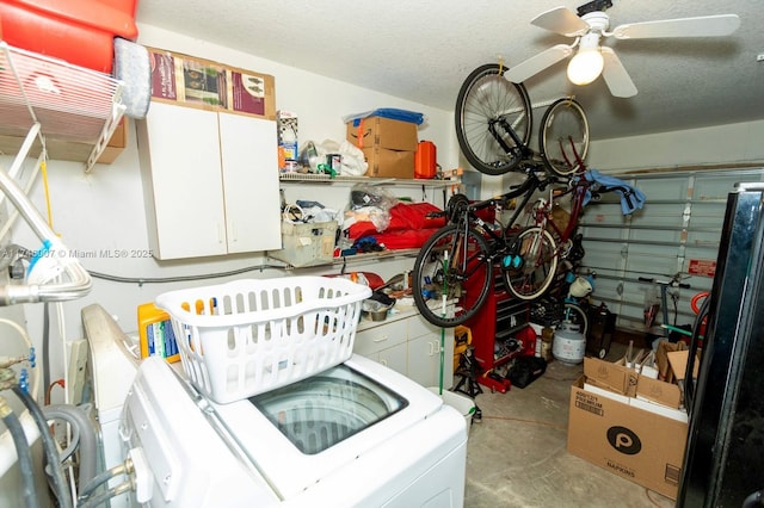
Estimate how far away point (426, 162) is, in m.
2.773
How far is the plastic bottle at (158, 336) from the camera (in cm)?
122.4
